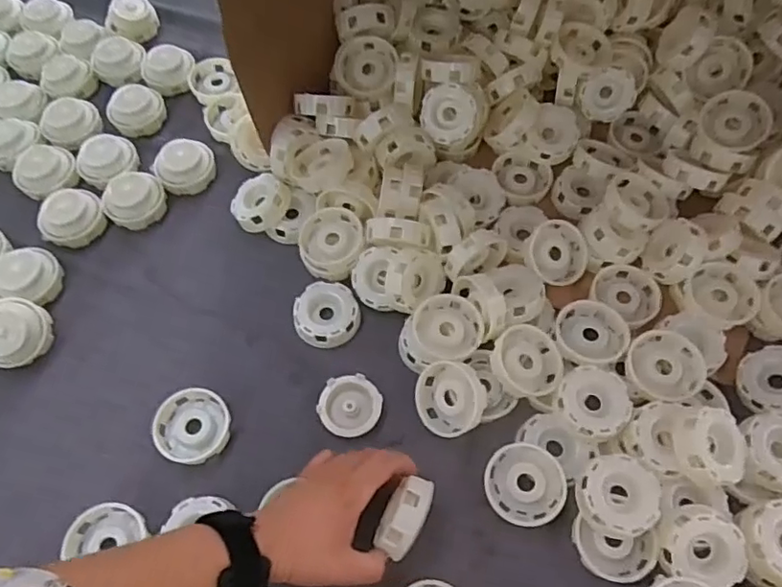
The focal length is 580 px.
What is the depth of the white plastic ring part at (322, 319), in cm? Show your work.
Edges: (292, 314), (361, 314)
Actual size ≈ 7.0 cm
Size in pixels = 361 - 292 = 69 px
Distance = focal length · actual size / size in pixels = 580 · 7.0 / 69 = 58.8 cm
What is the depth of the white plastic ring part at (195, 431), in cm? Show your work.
Edges: (151, 426), (230, 426)
Actual size ≈ 7.6 cm
Size in pixels = 230 - 151 = 79 px
Distance = focal length · actual size / size in pixels = 580 · 7.6 / 79 = 55.8 cm
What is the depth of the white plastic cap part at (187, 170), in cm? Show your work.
Edges: (151, 166), (216, 166)
Actual size ≈ 7.7 cm
Size in pixels = 216 - 151 = 65 px
Distance = focal length · actual size / size in pixels = 580 · 7.7 / 65 = 68.7 cm
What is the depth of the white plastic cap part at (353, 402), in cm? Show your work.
Edges: (316, 406), (383, 406)
Actual size ≈ 6.4 cm
Size in pixels = 383 - 316 = 67 px
Distance = focal length · actual size / size in pixels = 580 · 6.4 / 67 = 55.4 cm
